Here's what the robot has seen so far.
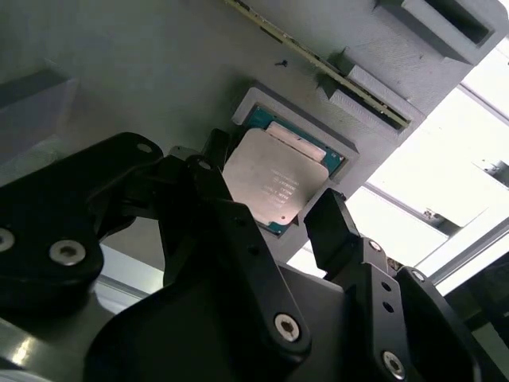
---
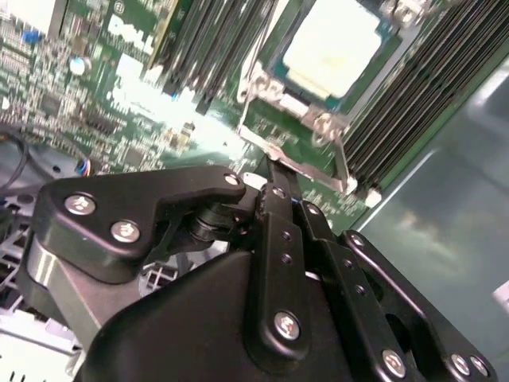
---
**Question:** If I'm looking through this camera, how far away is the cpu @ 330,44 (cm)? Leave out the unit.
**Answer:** 17.1

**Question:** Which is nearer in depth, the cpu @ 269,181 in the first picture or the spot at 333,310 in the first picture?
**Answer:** spot at 333,310 in the first picture

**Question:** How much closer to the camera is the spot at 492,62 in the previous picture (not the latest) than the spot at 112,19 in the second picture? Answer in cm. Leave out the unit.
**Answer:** 3.8

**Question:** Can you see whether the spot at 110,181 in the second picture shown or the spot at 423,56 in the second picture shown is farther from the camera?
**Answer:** spot at 423,56 in the second picture shown

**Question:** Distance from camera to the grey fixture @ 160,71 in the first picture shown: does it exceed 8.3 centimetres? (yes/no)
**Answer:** Yes.

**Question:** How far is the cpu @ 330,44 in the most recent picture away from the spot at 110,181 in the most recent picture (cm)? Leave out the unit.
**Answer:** 14.2

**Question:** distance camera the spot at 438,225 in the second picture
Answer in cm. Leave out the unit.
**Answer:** 17.3

